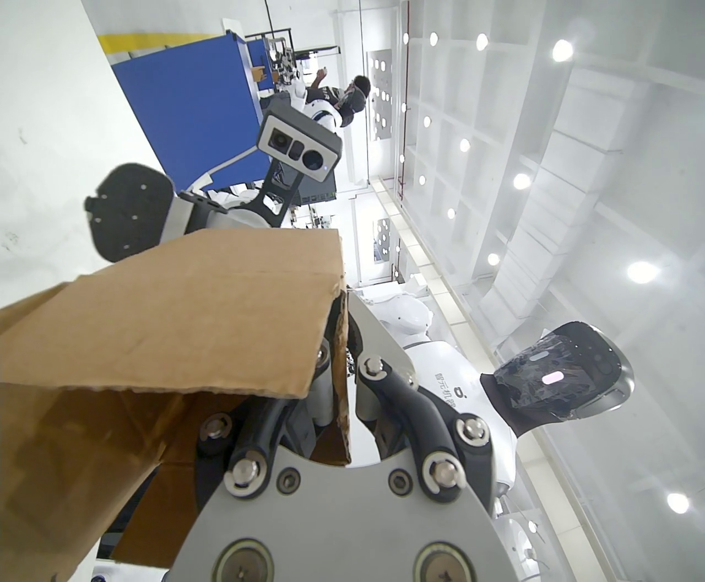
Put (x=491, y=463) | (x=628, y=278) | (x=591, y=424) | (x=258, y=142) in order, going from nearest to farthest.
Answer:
1. (x=491, y=463)
2. (x=258, y=142)
3. (x=628, y=278)
4. (x=591, y=424)

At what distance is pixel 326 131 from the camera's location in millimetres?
216

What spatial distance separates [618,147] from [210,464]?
13.800 ft

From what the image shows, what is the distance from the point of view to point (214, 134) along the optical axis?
1.273m

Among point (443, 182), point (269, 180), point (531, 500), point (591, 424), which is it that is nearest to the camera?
point (269, 180)

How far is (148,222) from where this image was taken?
0.509 feet

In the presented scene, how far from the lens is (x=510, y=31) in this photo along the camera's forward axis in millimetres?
3265

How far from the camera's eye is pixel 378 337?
103 millimetres

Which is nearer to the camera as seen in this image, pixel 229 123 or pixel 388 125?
pixel 229 123

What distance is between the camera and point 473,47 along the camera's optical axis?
12.902 feet

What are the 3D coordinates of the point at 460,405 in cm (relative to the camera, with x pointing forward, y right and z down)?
(43.6, 19.8, 18.0)

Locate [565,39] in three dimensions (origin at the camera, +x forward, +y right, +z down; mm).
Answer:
(2681, 2603, -3013)

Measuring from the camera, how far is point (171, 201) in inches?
6.32

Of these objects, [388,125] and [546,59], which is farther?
[388,125]

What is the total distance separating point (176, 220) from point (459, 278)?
6132mm

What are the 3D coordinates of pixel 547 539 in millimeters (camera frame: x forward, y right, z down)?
(3492, 3036, 3576)

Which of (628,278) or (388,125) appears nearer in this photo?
(628,278)

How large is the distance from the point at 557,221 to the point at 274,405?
434.2cm

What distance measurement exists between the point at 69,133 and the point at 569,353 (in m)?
0.911

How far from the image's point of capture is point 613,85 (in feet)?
7.608

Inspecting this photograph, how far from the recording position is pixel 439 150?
5.419 metres

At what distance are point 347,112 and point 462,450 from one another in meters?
2.731

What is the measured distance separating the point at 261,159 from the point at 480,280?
5059 millimetres
